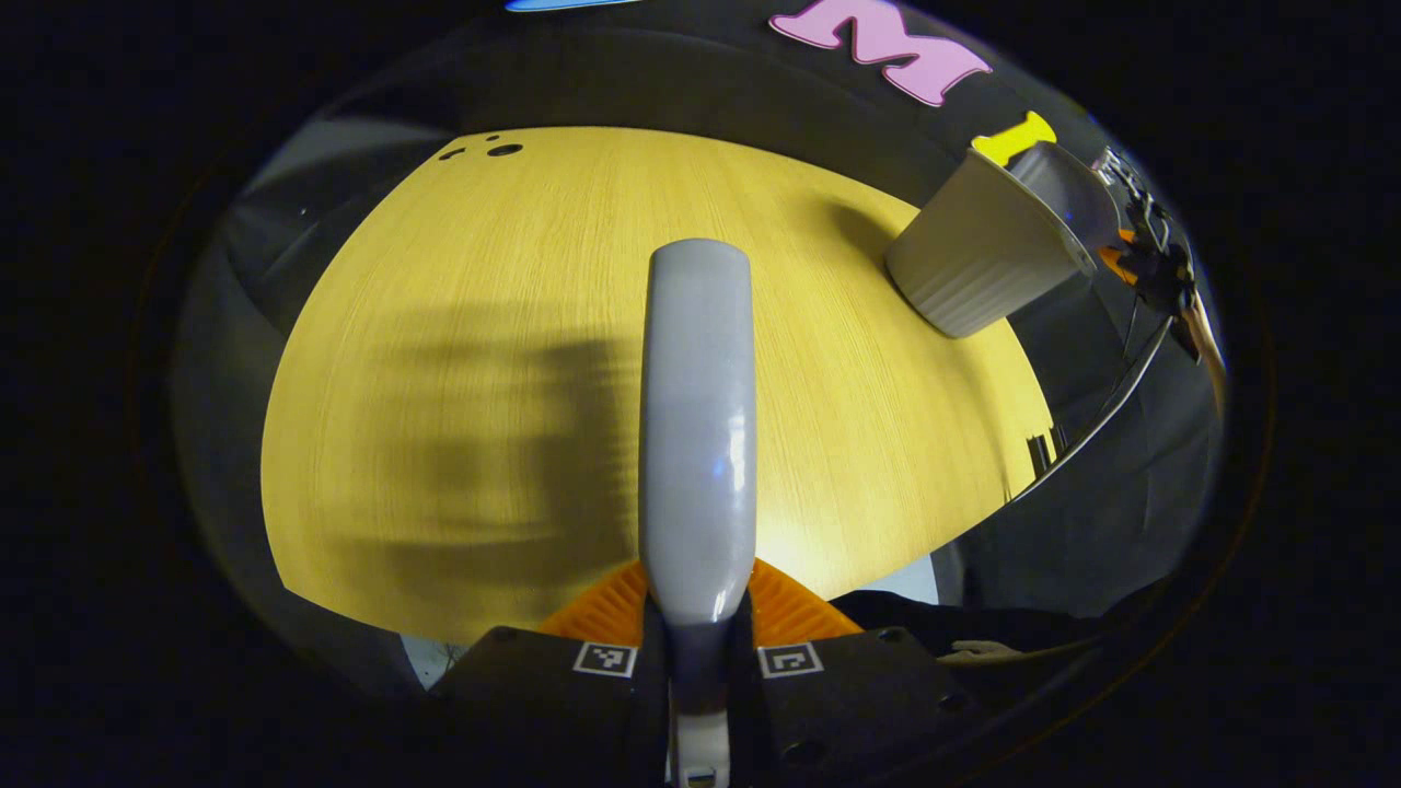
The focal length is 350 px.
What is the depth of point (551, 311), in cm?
21.7
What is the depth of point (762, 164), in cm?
40.9
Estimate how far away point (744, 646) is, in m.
0.068
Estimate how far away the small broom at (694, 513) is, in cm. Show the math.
Real size ~ 3.2 cm
Opposite edges: (640, 513), (755, 513)
Size in the image = 755 - 640 = 115 px
Distance from the camera = focal length * real size / size in the image = 350 * 3.2 / 115 = 9.7 cm
